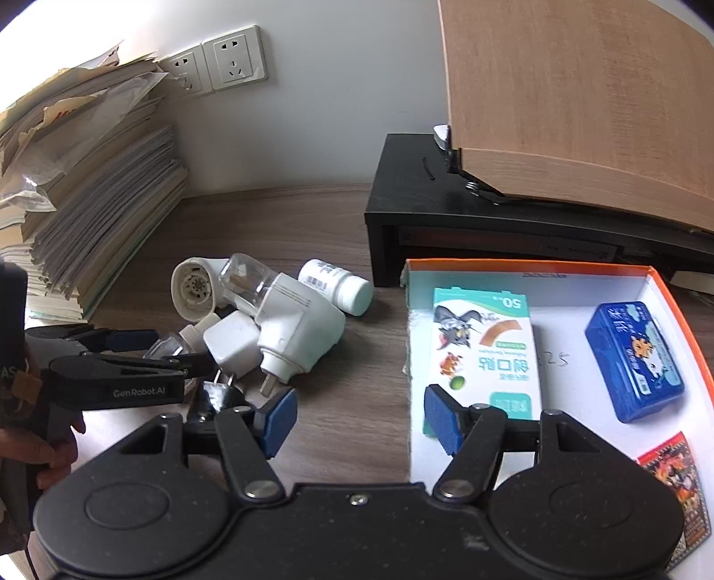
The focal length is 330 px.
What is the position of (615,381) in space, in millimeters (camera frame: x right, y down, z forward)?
(182, 48, 181)

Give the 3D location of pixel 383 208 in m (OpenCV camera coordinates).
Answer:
(0.018, -0.078, 0.239)

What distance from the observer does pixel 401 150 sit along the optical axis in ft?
1.040

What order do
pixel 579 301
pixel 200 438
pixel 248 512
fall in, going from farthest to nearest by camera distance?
pixel 579 301 → pixel 200 438 → pixel 248 512

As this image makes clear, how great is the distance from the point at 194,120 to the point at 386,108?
288mm

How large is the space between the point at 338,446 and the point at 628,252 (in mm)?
290

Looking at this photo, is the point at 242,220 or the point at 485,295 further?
the point at 242,220

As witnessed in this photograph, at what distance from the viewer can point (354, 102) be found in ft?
1.184

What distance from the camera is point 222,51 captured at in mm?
311

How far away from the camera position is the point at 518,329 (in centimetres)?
20.3

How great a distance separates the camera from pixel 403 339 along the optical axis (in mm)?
252

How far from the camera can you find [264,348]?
0.712 feet

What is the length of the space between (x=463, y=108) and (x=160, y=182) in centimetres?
43.2

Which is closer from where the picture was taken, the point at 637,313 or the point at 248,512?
the point at 248,512

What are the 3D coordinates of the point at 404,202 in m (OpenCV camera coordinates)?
(0.035, -0.084, 0.243)

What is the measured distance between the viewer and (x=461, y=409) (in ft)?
0.327

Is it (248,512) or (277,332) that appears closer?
(248,512)

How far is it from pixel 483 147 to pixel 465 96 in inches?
1.84

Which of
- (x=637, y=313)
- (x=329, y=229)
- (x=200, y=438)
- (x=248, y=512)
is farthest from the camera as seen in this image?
(x=329, y=229)

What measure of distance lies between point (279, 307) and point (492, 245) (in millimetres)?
190

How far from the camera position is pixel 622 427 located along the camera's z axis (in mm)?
172

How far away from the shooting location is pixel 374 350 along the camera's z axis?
0.814ft
